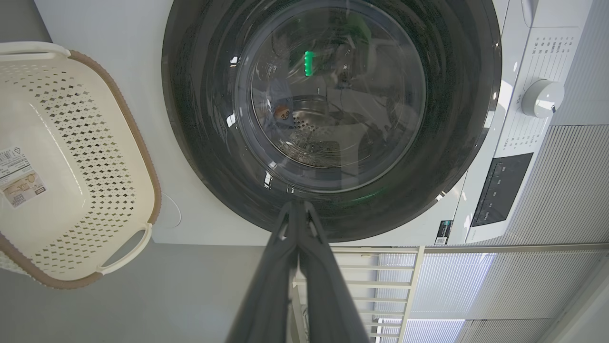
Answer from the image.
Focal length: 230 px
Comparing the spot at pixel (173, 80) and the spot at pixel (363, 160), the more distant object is the spot at pixel (363, 160).
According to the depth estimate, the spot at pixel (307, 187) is 41 cm from the camera.
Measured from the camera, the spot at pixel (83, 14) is 32 cm away.
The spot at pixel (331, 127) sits 38 cm from the camera.
